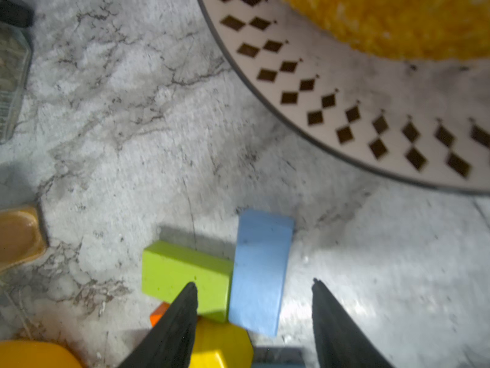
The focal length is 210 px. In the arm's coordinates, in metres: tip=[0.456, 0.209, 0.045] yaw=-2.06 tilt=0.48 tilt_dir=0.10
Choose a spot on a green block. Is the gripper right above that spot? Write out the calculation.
Green block: pixel (173, 265)
Spot straight below the gripper: (263, 278)
Error right in the image ≈ -0.056 m
Error up in the image ≈ -0.001 m
Image right, in the arm's axes = (cos(yaw), sin(yaw)) = (cos(-2.06), sin(-2.06)) = (-0.470, -0.883)
Image up, in the arm's axes = (-sin(yaw), cos(yaw)) = (0.883, -0.470)
Move = error right × image right + error up × image up = -0.056 × (-0.470, -0.883) + (-0.001) × (0.883, -0.470) = (0.025, 0.050) m
Target = tip + move = (0.456, 0.209) + (0.025, 0.050) = (0.481, 0.259) m
Distance to move = √(0.025² + 0.050²) = 0.056 m
Lined up (within 0.02 m)? 0.056 ≥ 0.02, so no
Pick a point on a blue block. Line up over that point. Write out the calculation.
Blue block: pixel (265, 230)
Spot straight below the gripper: (263, 278)
Error right in the image ≈ 0.001 m
Error up in the image ≈ 0.024 m
Image right, in the arm's axes = (cos(yaw), sin(yaw)) = (cos(-2.06), sin(-2.06)) = (-0.470, -0.883)
Image up, in the arm's axes = (-sin(yaw), cos(yaw)) = (0.883, -0.470)
Move = error right × image right + error up × image up = 0.001 × (-0.470, -0.883) + 0.024 × (0.883, -0.470) = (0.021, -0.012) m
Target = tip + move = (0.456, 0.209) + (0.021, -0.012) = (0.477, 0.197) m
Distance to move = √(0.021² + (-0.012)²) = 0.024 m
Lined up before moving (within 0.02 m)? 0.024 ≥ 0.02, so no
